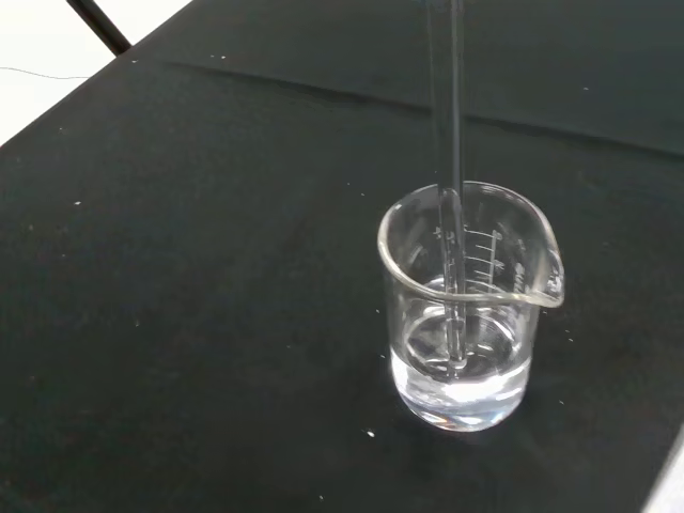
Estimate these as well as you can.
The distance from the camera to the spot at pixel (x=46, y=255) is 41.4 centimeters.
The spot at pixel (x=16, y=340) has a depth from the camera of 36.9 centimeters.
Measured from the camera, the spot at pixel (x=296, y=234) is 40.6 centimeters away.
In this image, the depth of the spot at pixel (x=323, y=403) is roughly 32.2 centimeters.
